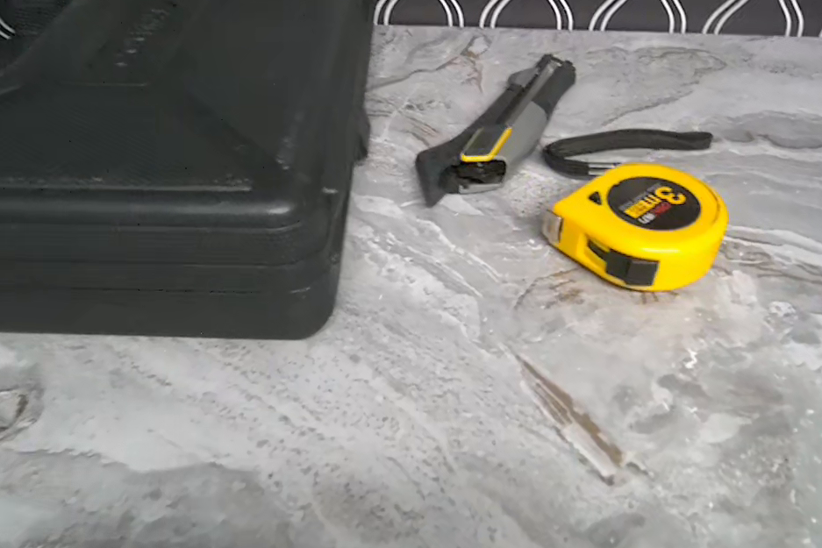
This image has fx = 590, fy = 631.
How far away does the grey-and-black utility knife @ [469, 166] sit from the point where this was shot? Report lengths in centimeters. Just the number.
27.7

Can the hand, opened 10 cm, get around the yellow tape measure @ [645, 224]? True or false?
true

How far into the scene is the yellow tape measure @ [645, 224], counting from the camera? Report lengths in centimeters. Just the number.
23.0

